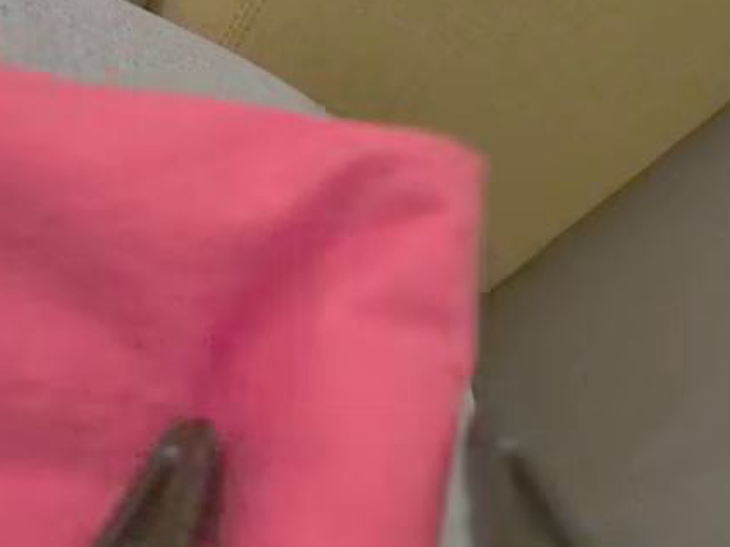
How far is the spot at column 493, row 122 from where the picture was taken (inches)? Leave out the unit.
19.2
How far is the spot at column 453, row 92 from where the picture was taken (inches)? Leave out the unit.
18.4
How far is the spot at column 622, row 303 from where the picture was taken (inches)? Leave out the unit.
22.7
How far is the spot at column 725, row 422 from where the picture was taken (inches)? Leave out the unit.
20.5
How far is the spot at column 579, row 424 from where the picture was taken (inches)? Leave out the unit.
23.4
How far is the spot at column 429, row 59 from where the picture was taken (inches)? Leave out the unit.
17.7
